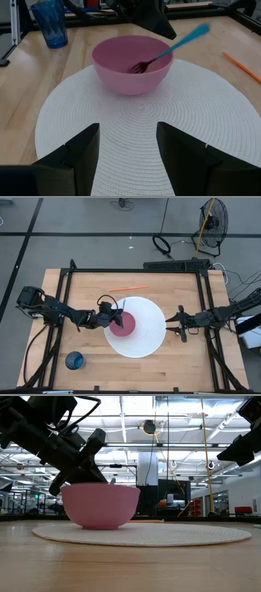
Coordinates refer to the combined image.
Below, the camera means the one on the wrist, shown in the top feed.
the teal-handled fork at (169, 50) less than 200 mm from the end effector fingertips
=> nope
